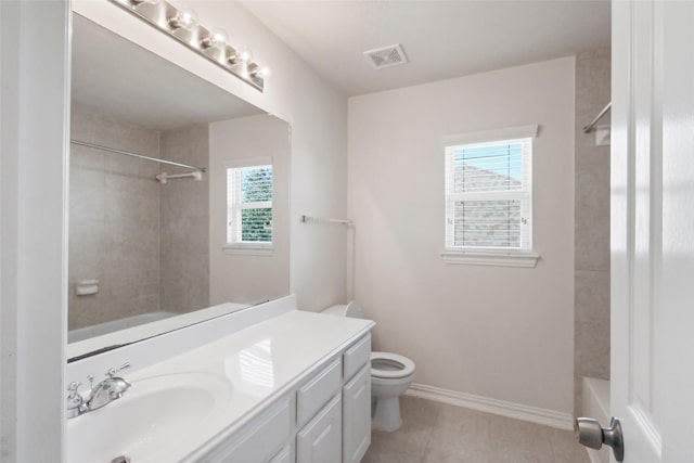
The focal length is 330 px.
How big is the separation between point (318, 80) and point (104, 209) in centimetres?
181

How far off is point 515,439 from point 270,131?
97.7 inches

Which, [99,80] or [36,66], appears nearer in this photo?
[36,66]

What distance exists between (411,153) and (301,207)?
3.48 feet

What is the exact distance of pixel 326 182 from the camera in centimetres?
259

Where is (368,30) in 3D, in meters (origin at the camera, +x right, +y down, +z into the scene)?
(0.13, -1.20, 1.97)

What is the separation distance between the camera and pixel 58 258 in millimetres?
344

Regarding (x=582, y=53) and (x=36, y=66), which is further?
(x=582, y=53)

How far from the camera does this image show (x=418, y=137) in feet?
8.80

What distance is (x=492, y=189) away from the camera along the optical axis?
2.50 meters

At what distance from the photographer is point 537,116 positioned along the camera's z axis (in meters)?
2.33

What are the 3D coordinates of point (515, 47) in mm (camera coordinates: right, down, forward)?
(1095, -1197, 2143)

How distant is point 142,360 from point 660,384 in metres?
1.44

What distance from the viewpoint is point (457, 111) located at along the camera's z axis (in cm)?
256

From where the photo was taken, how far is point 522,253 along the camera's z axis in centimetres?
237

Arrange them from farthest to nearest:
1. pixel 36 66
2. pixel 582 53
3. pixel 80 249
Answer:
pixel 582 53 → pixel 80 249 → pixel 36 66

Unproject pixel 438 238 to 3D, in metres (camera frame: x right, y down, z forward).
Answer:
(0.73, 0.05, 2.62)

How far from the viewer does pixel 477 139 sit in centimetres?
249

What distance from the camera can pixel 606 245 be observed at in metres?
2.14

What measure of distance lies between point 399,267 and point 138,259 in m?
1.93

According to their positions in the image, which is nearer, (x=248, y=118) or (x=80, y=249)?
(x=80, y=249)

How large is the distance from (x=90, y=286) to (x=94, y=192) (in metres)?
0.32

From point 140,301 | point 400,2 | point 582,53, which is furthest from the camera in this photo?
point 582,53
